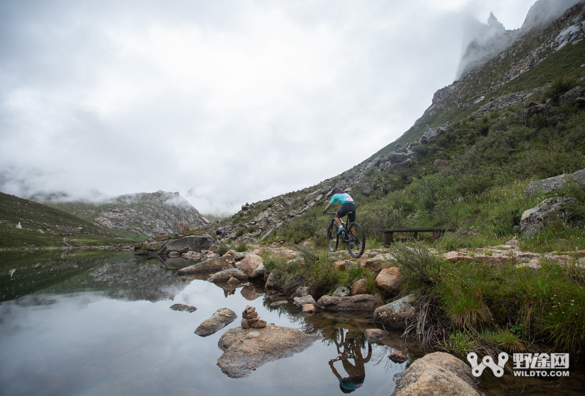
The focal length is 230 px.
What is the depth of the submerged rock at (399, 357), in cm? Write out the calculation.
Opposite edges: (387, 357), (407, 357)
Real size ≈ 31.7 cm
Size in pixels = 407 - 387 = 20 px
Distance from the camera = focal length × real size / size in pixels = 230 × 31.7 / 20 = 364.6 cm
